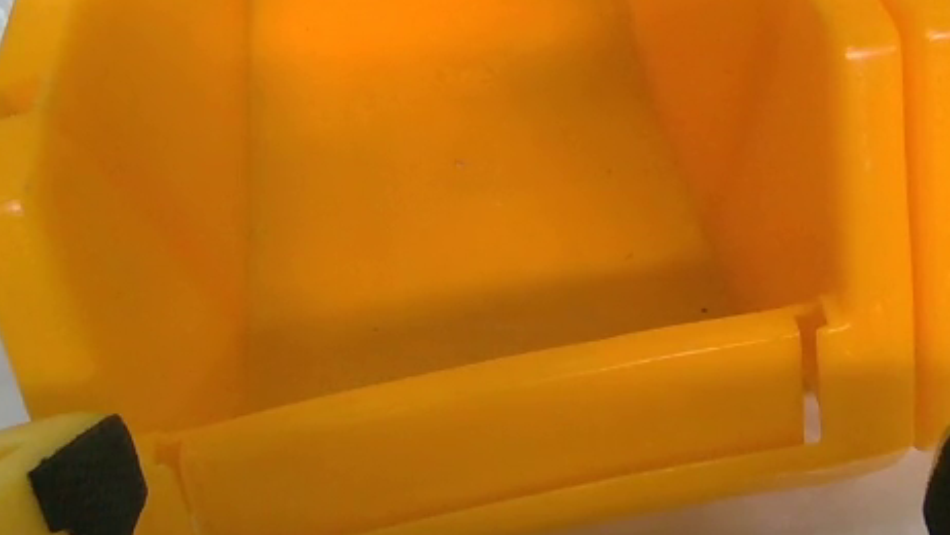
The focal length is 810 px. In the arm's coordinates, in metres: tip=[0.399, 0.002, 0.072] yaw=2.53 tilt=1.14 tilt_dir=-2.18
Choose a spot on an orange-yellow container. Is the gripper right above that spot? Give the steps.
Orange-yellow container: at (436, 157)
Going straight down, the gripper lands at: (529, 532)
Gap right in the image ~ -0.023 m
Gap up in the image ~ 0.092 m
Image right, in the arm's axes = (cos(yaw), sin(yaw)) = (cos(2.53), sin(2.53)) = (-0.819, 0.574)
Image up, in the arm's axes = (-sin(yaw), cos(yaw)) = (-0.574, -0.819)
Move = gap right * image right + gap up * image up = -0.023 * (-0.819, 0.574) + 0.092 * (-0.574, -0.819) = (-0.034, -0.089) m
New position = tip + move = (0.399, 0.002) + (-0.034, -0.089) = (0.365, -0.087) m
Length of the move = sqrt((-0.034)**2 + (-0.089)**2) = 0.095 m
Lined up (within 0.02 m)? 0.095 >= 0.02, so no
